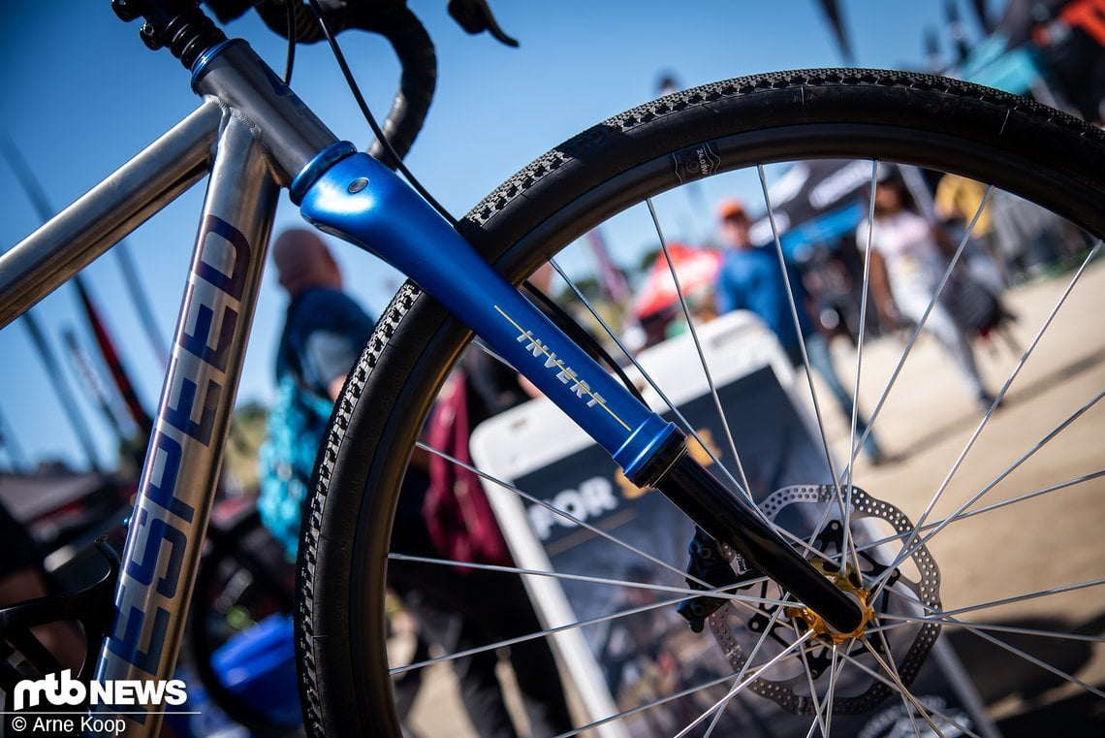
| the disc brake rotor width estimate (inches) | 6.3 |
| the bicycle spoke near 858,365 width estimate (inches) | 0.1 |
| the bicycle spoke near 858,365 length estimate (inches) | 11.0 |
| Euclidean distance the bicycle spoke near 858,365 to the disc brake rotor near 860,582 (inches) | 5.8 |
